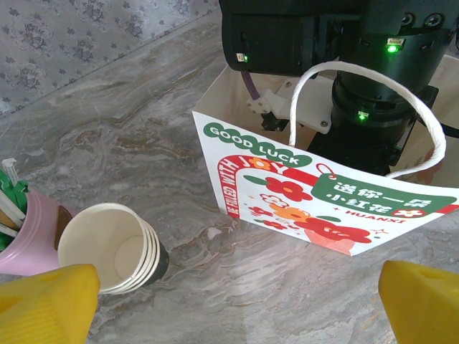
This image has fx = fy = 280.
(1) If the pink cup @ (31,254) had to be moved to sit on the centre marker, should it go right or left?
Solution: right
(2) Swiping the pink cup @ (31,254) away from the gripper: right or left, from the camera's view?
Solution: left
